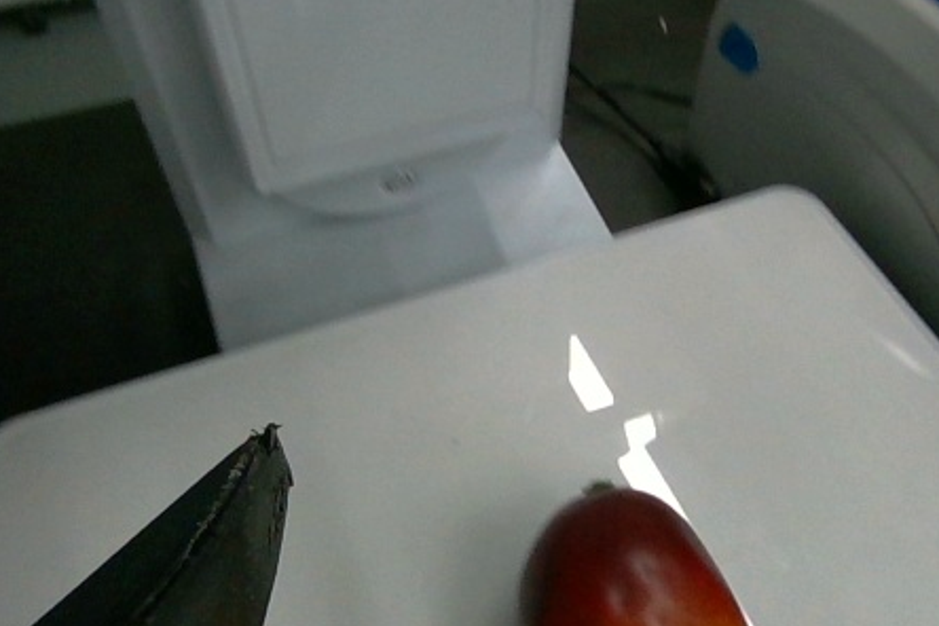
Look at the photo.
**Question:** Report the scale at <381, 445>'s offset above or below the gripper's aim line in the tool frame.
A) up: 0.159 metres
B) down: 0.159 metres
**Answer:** B) down: 0.159 metres

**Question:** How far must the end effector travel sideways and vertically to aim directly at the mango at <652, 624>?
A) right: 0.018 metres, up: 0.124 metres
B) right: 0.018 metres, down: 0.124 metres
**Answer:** B) right: 0.018 metres, down: 0.124 metres

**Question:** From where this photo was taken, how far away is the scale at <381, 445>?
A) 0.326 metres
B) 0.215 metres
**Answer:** A) 0.326 metres

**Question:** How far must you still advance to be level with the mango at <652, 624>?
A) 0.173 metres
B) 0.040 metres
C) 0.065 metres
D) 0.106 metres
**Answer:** C) 0.065 metres

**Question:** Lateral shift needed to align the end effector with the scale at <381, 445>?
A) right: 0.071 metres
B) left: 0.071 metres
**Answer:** B) left: 0.071 metres

